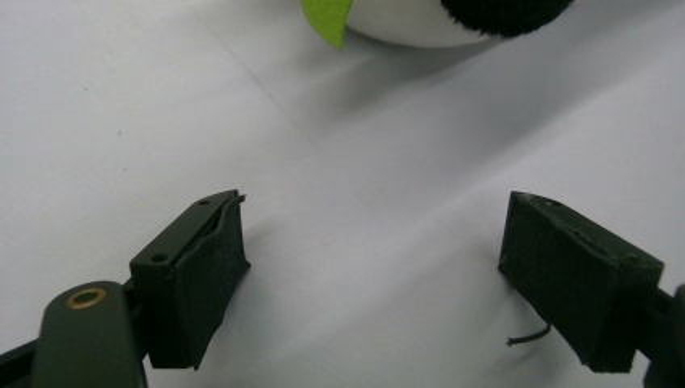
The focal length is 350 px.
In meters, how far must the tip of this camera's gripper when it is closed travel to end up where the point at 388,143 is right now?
0.029

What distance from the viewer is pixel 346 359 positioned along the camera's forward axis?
3.64 inches

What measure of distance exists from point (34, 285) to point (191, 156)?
0.190 ft

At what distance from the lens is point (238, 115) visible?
0.428 ft

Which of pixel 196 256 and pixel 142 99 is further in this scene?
pixel 142 99

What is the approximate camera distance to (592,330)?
6.4 centimetres

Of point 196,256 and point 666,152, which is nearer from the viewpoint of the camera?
point 196,256

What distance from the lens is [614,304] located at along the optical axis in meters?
0.061

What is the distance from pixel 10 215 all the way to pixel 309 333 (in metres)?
0.103

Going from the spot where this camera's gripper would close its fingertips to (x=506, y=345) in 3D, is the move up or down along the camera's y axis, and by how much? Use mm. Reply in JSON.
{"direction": "down", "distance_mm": 33}

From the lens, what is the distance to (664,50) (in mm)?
148

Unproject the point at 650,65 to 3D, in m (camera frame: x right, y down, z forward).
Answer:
(0.127, -0.053, 0.144)

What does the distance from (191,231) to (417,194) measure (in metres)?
0.071

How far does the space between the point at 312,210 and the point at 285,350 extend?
0.041 meters

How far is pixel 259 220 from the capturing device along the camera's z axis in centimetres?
11.1

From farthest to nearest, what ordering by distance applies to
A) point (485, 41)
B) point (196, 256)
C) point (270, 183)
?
point (485, 41) > point (270, 183) > point (196, 256)

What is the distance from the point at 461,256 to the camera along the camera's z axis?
0.106 m

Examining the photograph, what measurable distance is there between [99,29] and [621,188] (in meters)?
0.215

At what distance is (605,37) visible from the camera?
0.500 feet

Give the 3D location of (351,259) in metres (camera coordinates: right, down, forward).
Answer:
(0.003, 0.020, 0.105)

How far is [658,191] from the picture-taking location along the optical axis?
0.116 meters

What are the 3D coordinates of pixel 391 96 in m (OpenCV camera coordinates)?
(0.019, -0.038, 0.135)

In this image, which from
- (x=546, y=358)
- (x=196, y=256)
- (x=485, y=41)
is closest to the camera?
(x=196, y=256)

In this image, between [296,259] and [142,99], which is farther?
[142,99]

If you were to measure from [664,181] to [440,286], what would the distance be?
0.290ft

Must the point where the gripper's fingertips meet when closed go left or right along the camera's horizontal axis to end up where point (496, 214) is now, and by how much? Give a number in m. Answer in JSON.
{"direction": "right", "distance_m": 0.040}

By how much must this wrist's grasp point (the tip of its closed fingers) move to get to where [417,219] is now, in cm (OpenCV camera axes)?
(1.4, 0.0, -0.2)
